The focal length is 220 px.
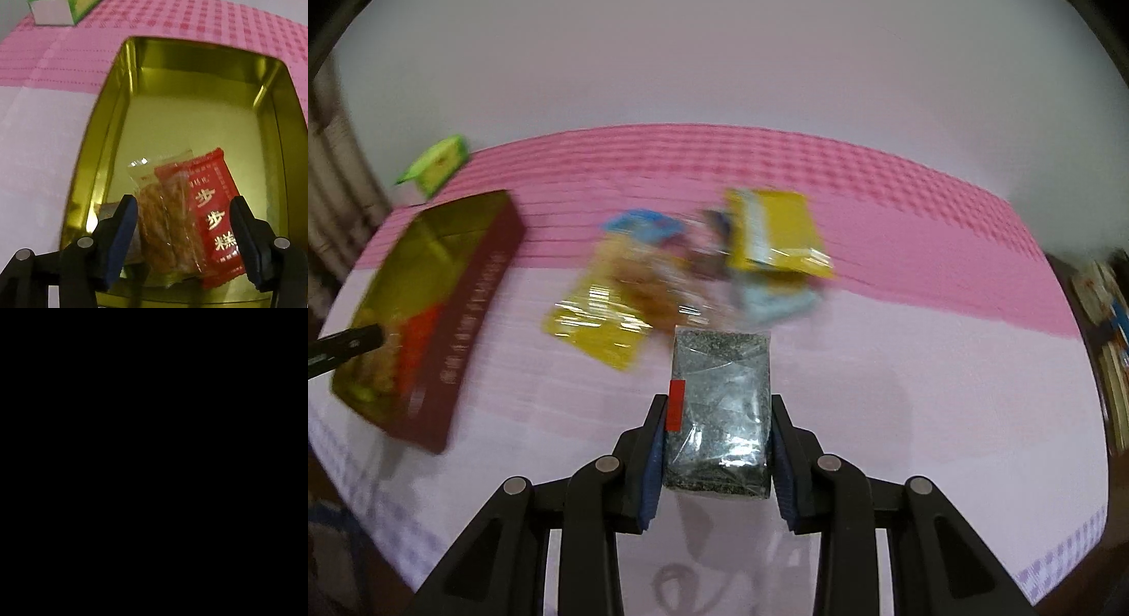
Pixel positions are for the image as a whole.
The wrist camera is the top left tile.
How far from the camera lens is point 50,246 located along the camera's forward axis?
16.4cm

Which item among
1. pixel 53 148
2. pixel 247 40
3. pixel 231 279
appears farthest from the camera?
pixel 247 40

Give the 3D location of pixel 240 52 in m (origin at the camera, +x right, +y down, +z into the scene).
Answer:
(0.089, -0.107, 0.200)

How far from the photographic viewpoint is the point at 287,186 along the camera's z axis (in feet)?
0.585

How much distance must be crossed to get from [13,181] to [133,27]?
264 mm

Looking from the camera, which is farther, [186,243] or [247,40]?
[247,40]

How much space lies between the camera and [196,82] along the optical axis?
235 mm

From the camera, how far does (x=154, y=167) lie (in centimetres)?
19.2

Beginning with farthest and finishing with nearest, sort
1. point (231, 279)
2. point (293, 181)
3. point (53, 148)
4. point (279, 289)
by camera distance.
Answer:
point (53, 148) > point (293, 181) > point (231, 279) > point (279, 289)

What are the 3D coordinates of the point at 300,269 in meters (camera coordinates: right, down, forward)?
(0.049, 0.042, 0.057)

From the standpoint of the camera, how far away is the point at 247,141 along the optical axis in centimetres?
20.4

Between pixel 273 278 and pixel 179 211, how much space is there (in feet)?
0.297

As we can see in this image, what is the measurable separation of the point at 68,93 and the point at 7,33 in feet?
1.882

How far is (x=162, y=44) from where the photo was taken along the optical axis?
8.24 inches

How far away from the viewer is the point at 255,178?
18.7cm

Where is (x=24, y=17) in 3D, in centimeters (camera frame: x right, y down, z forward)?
(-28.3, -27.4, 33.5)

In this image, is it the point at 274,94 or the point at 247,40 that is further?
the point at 247,40

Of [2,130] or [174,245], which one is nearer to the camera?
[174,245]

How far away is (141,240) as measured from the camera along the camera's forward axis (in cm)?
14.9

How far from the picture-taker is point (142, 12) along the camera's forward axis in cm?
31.5

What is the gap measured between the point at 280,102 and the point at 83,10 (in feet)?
1.111

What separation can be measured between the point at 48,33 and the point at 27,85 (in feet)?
0.397

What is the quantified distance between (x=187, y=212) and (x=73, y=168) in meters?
0.113
